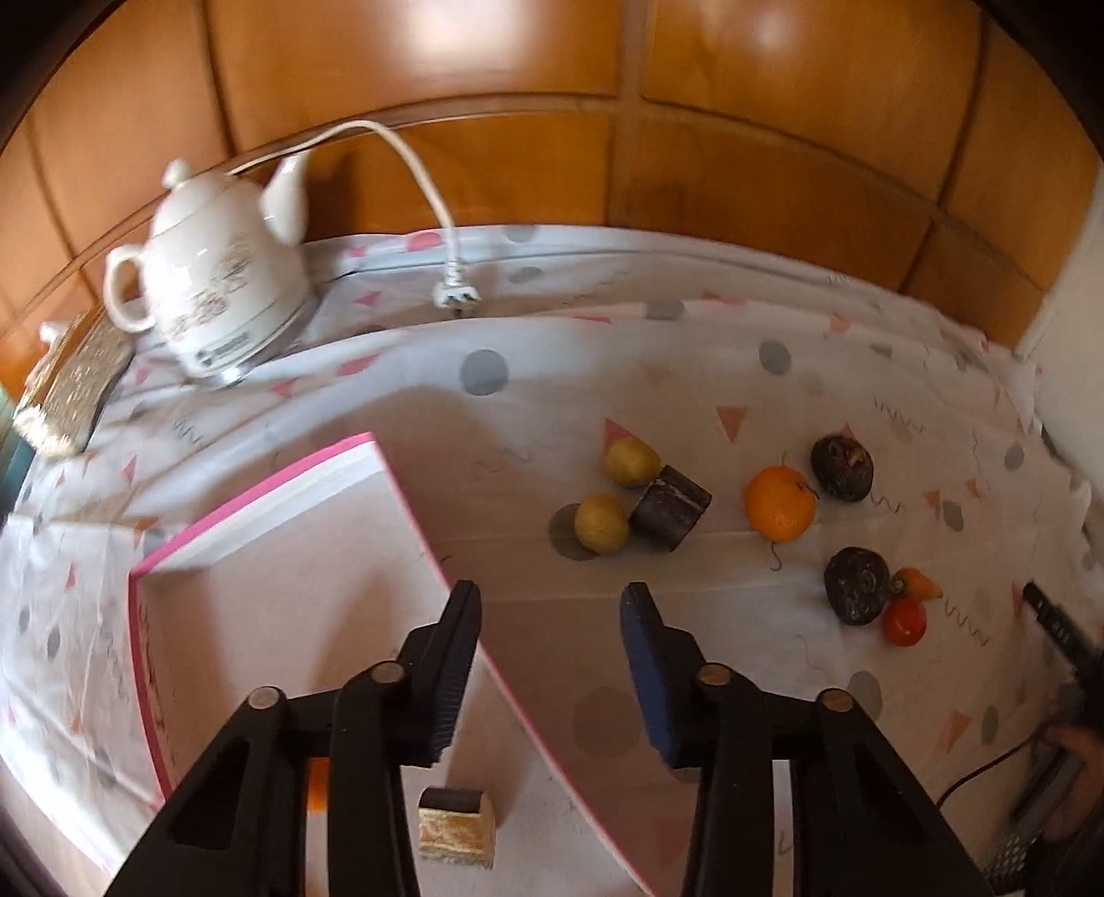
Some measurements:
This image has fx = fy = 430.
Looking through the camera, how would the orange located at (780, 499) have to move, left/right, up/down and forward/back, to end up at the small tan ball-shaped fruit located at (599, 518)? I need it in centimeters. Roughly is fine.
Left: 9 centimeters; down: 1 centimeter; back: 0 centimeters.
Pretend the robot grabs the small tan ball-shaped fruit located at (599, 518) and brings it to the pink-edged box located at (301, 584). Does the gripper carry it left or right in the frame?
Left.
Considering the gripper fingers open to 5 centimeters, is the small tan ball-shaped fruit located at (599, 518) too wide to fit between them? Answer yes or no.
No.
The orange located at (780, 499) is the goal: which vertical direction on screen gets the patterned cloth located at (730, 356) there?
Down.
In image coordinates, is the pink-edged box located at (301, 584) located right or left of the patterned cloth located at (730, 356)?
Left.
depth check: moving the pink-edged box located at (301, 584) to the patterned cloth located at (730, 356), does it go closer to the camera or farther from it?
Farther.
With respect to the picture, does the patterned cloth located at (730, 356) head down or up to reach the pink-edged box located at (301, 584)?
Down.
